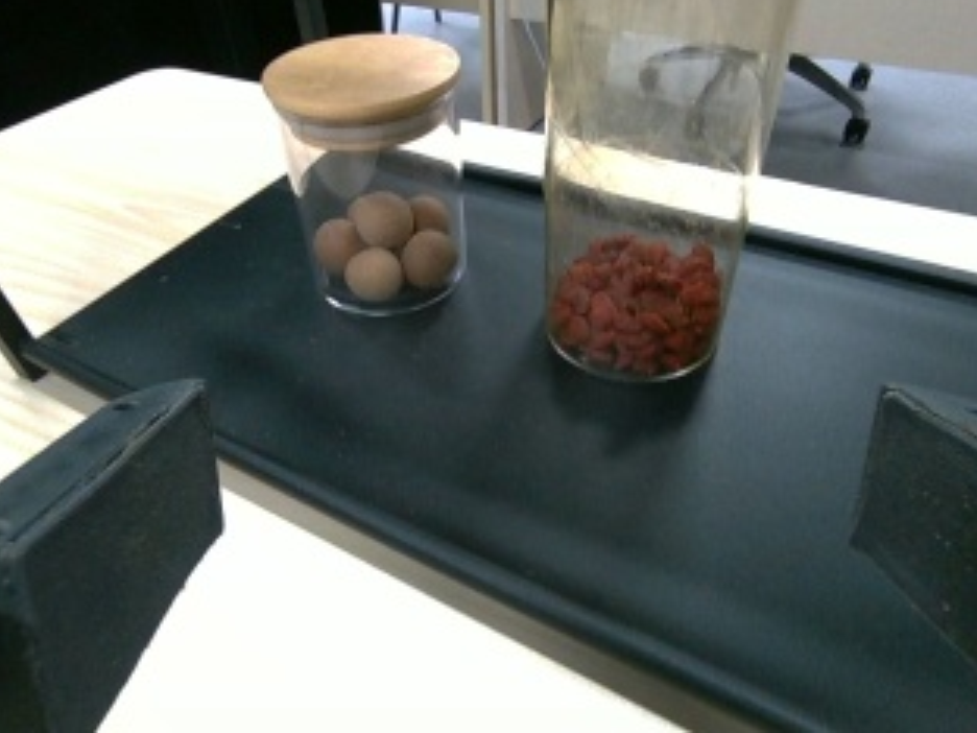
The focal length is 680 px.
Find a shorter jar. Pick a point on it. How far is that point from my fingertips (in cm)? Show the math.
Where the fingertips would meet: pixel (525, 397), depth: about 11.2 cm
Shorter jar: pixel (358, 89), depth: about 21.7 cm
Ahead = object depth - fingertip depth = 21.7 - 11.2 = 10.5 cm
Right of the fingertips: about -4.5 cm
Down from the fingertips: about -9.2 cm
Total distance = sqrt(ahead^2 + right^2 + down^2) = sqrt(10.5^2 + (-4.5)^2 + (-9.2)^2) = 14.7 cm
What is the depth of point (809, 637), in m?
0.17
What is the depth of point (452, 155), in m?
0.24
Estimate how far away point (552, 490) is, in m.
0.21
